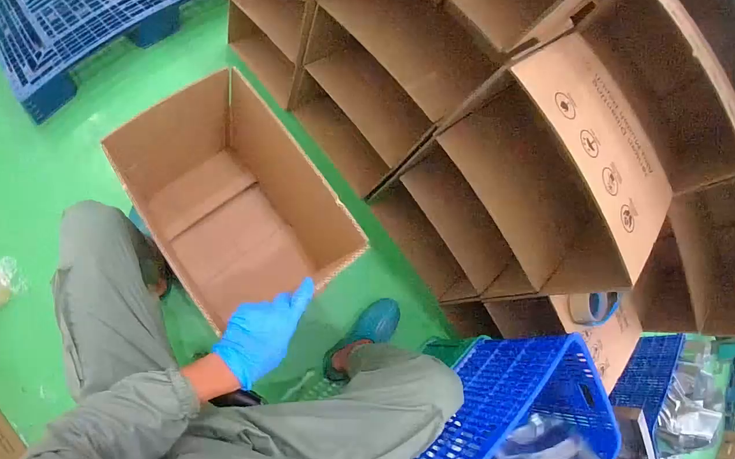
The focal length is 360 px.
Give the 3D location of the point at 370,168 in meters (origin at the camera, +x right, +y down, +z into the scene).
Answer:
(0.010, -0.165, 0.961)

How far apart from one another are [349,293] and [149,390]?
69.7 cm

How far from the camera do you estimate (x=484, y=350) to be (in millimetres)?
787

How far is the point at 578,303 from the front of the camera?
64.9cm

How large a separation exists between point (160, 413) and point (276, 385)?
2.014 feet

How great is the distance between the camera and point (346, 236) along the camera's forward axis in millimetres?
789

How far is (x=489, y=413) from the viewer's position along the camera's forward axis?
558mm

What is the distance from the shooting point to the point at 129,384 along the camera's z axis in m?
0.287

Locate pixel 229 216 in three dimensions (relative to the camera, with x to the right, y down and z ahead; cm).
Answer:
(-29.3, -3.2, 72.2)

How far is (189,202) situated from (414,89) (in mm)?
517

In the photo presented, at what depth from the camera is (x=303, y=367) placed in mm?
892

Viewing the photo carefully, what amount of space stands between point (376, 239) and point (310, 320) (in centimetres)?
30.1

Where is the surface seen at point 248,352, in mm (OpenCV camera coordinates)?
(-137, 143, 382)

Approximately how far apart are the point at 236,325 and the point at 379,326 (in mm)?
580

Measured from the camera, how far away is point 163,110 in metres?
0.461

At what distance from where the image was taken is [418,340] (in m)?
1.036

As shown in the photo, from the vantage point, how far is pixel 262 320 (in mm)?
408
